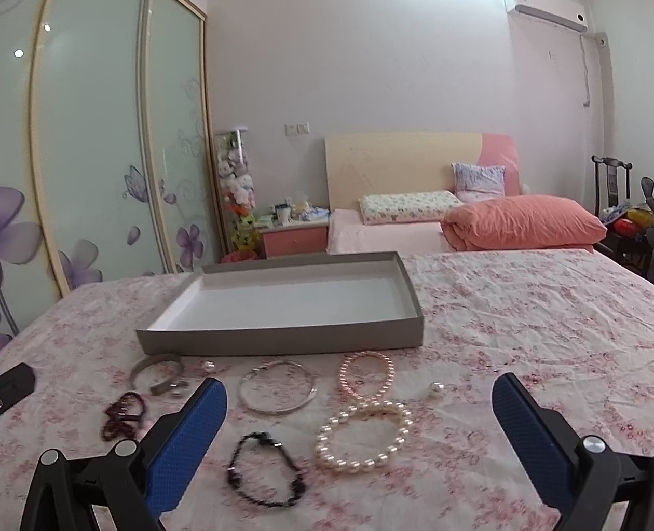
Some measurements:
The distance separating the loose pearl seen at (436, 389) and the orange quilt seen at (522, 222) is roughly 117.3 centimetres.
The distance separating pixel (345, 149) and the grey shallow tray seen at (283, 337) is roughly 214.2 centimetres.
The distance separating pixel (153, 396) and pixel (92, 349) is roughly 18.6 centimetres.
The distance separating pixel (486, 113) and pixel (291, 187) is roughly 166.2 centimetres.
